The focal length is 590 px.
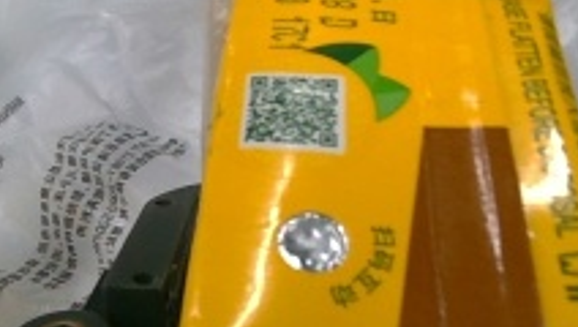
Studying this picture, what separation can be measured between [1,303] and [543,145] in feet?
0.452

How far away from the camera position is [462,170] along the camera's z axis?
2.73 inches

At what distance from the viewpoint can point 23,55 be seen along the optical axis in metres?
0.204

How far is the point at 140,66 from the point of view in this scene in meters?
0.206

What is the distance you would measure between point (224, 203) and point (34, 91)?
0.465 feet

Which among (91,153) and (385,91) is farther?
(91,153)

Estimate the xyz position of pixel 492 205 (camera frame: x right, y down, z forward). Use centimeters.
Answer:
(2.3, 0.5, 6.7)

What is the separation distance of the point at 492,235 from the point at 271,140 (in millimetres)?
27

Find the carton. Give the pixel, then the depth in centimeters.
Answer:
(399, 213), 6.5 centimeters

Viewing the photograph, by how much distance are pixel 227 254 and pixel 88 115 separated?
0.133 m

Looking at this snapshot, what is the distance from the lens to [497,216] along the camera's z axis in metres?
0.066

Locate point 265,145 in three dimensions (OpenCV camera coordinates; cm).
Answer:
(-0.3, -0.2, 6.9)

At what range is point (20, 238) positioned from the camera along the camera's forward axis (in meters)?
0.155

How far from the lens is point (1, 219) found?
0.157 metres

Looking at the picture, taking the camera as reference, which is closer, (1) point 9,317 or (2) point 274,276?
(2) point 274,276

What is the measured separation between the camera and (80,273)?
0.154m

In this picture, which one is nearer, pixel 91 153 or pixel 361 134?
pixel 361 134

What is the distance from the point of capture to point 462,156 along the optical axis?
0.070 m
